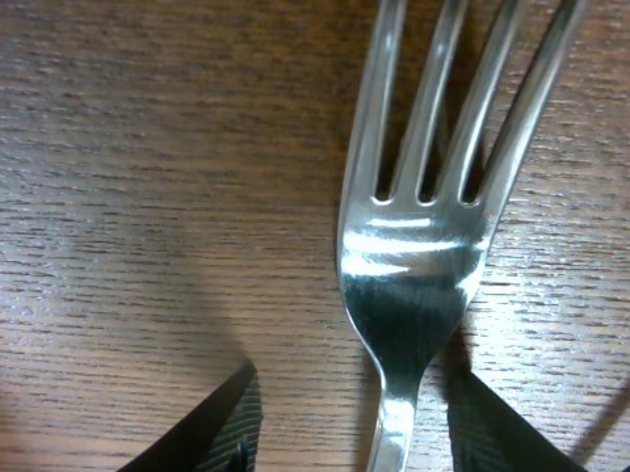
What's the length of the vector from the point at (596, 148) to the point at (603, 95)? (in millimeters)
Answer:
~9 mm
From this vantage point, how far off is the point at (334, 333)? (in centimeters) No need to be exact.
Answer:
~9 cm
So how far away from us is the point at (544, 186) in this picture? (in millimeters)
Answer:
~68 mm
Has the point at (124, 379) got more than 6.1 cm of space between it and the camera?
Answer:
Yes
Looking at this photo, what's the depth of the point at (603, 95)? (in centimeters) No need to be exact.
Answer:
~6 cm
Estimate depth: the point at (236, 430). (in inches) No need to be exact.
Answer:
~3 in
